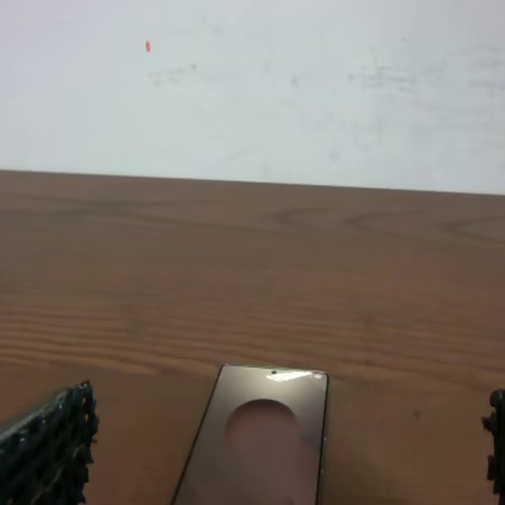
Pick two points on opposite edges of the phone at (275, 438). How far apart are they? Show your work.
Real size ~ 7.7 cm
Edges: (197, 434), (324, 442)
Size in pixels = sqrt((324 - 197)**2 + (442 - 434)**2) = 127 px
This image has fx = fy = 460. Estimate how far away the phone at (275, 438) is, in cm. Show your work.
Depth = focal length * real size / size in pixels = 460 * 7.7 / 127 = 27.9 cm
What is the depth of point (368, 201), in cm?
57.4
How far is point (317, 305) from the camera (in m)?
0.393
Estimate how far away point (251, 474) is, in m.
0.251
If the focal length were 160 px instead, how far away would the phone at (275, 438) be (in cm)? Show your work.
Depth = focal length * real size / size in pixels = 160 * 7.7 / 127 = 9.7 cm
